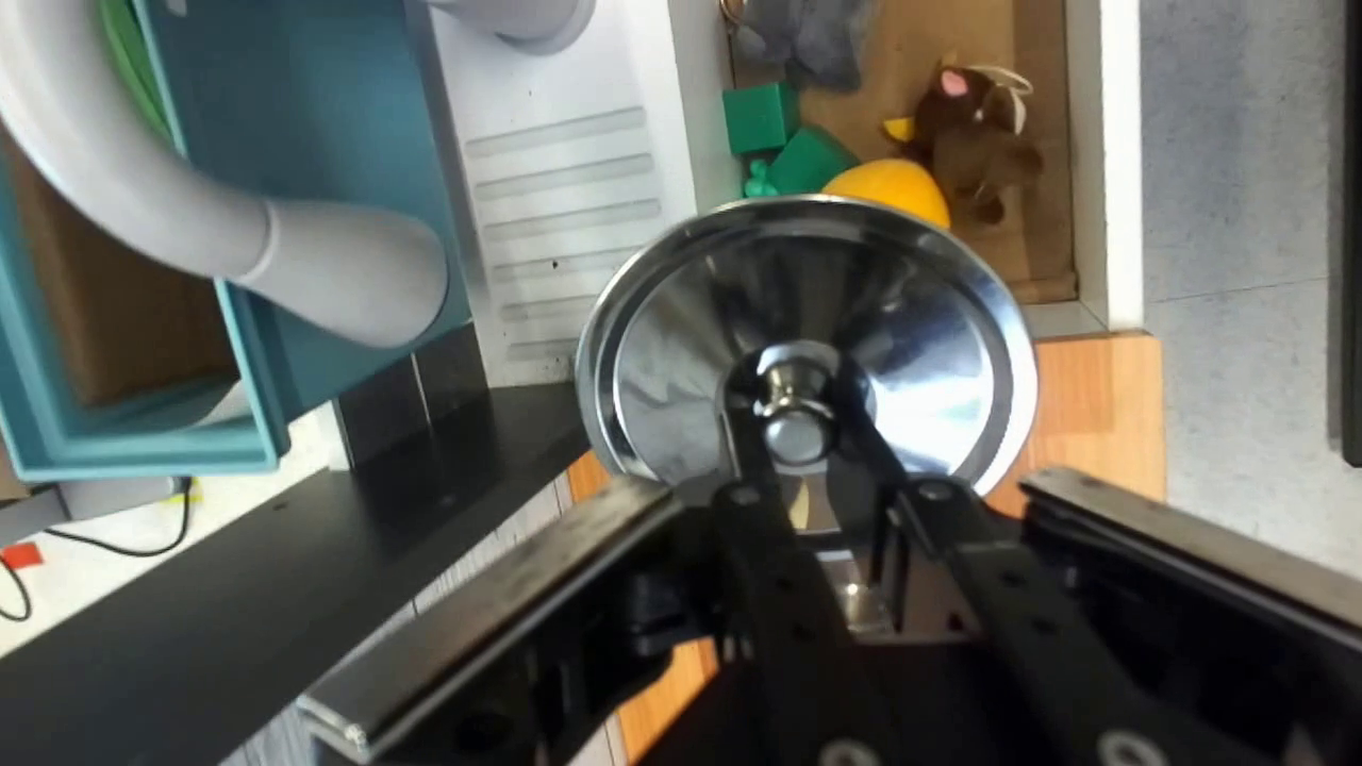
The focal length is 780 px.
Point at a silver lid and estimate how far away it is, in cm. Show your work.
Location: (807, 294)
Opposite edges: (581, 334), (1032, 348)
Span in pixels = sqrt((1032 - 581)^2 + (348 - 334)^2) = 451 px
Physical span: about 9.5 cm
Distance from the camera = focal length * physical span / span in pixels = 780 * 9.5 / 451 = 16.4 cm
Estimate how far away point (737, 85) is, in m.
0.384
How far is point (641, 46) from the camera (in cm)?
31.3
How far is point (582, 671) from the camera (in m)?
0.102
